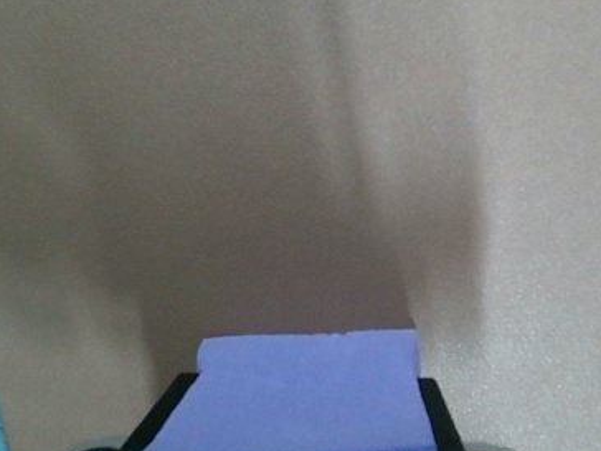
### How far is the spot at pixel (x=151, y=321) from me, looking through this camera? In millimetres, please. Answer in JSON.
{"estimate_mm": 175}

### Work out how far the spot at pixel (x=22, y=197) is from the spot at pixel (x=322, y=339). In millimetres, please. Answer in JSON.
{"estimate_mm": 86}

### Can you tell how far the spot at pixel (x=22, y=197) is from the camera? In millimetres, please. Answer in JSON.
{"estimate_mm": 171}

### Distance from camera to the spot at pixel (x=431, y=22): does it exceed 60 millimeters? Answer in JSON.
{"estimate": true}

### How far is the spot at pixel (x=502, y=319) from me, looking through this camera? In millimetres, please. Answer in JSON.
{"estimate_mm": 166}

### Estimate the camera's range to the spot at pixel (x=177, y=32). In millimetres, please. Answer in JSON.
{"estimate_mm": 157}

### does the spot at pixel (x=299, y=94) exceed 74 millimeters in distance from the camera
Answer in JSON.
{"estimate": true}

